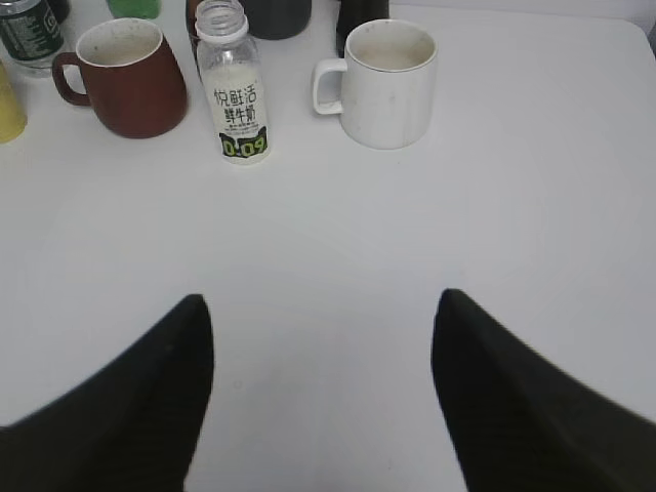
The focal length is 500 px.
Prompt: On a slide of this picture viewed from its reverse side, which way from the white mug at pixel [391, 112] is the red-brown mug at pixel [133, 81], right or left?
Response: Right.

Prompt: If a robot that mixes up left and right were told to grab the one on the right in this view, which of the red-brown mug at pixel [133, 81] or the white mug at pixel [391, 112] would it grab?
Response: The red-brown mug.

